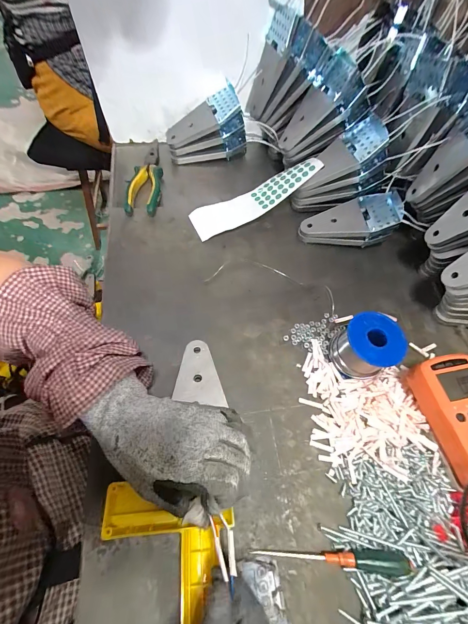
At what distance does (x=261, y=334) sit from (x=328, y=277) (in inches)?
5.49

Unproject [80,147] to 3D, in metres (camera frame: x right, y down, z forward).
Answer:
(-0.535, -0.574, 0.982)

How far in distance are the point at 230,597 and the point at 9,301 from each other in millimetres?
306

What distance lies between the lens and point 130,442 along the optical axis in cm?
23.0

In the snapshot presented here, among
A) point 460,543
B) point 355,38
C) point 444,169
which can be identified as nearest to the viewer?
point 460,543

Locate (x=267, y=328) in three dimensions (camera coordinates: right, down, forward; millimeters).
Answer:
(46, 23, 382)

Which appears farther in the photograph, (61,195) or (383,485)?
(61,195)

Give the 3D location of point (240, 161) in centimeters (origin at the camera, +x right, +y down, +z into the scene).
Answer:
(1.3, -29.5, 55.1)

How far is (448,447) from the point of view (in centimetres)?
27.7

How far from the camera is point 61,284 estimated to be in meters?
0.30

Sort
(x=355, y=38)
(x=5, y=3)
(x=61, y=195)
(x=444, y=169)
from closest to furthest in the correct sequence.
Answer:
(x=444, y=169) → (x=355, y=38) → (x=5, y=3) → (x=61, y=195)

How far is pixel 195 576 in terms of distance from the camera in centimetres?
23.9

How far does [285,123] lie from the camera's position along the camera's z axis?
48.2cm

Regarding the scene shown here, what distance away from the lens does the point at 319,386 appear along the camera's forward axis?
13.48 inches

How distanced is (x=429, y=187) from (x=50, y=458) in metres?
0.64

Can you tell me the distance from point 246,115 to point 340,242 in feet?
0.98

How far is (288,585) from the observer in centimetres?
26.0

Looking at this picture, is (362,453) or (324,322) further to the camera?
(324,322)

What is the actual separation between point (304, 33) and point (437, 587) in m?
0.66

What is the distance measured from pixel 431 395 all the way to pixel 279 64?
0.48 meters

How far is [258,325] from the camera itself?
384 millimetres

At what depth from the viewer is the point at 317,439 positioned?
12.50 inches

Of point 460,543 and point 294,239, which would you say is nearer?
point 460,543
